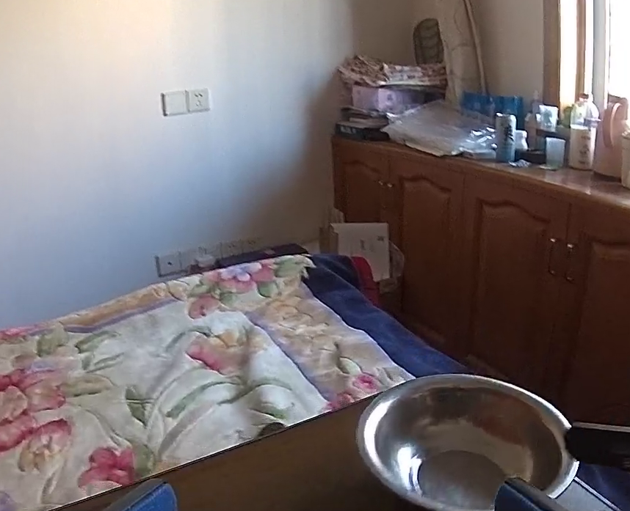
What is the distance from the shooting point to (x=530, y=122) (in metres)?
1.61

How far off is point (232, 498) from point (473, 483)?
15.0 cm

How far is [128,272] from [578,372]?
154.9 centimetres

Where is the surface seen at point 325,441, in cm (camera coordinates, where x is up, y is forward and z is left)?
(-12.6, 35.5, -0.7)

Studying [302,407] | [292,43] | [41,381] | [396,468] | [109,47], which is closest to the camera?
[396,468]

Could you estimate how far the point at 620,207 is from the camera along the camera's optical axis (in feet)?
3.65

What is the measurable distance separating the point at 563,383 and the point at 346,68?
1.42 meters

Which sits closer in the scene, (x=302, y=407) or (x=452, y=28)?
(x=302, y=407)

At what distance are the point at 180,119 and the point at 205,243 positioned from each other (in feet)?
1.60

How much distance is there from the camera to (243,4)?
6.164 feet

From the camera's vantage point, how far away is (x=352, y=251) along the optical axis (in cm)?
202.4

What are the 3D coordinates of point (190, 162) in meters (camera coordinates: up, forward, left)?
(0.352, 1.962, 0.453)

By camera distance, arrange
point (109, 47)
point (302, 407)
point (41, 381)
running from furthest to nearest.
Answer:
point (109, 47)
point (41, 381)
point (302, 407)

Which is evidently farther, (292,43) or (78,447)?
(292,43)

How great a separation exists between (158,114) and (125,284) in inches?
24.90

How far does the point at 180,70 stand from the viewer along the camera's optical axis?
6.072ft

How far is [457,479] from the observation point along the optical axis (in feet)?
1.02

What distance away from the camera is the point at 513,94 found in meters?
1.81

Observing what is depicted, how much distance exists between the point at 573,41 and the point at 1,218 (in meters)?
2.01

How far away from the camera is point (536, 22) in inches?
64.52

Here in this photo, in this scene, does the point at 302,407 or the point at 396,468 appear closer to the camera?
the point at 396,468

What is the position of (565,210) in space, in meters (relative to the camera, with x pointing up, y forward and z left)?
(0.133, 1.261, -0.614)

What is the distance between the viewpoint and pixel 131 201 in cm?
189.4
